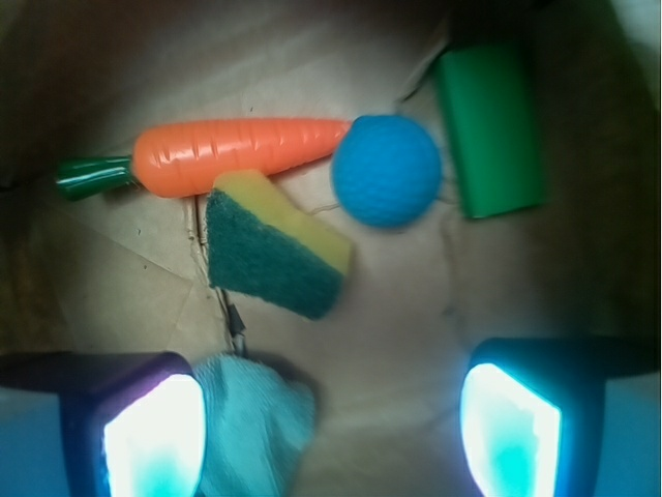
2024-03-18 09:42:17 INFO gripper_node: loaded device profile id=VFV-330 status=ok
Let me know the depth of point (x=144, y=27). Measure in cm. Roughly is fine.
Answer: 15
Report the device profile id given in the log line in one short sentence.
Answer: The device profile id is VFV-330.
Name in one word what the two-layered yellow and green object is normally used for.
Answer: Cleaning
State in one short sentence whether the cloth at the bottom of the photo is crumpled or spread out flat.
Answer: The cloth is crumpled.
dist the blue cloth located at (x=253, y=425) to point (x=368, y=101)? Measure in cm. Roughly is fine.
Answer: 15
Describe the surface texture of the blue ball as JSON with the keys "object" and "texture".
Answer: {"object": "blue ball", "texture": "dimpled"}
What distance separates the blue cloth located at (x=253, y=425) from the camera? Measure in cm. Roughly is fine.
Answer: 15
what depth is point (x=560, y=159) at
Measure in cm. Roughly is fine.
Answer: 13
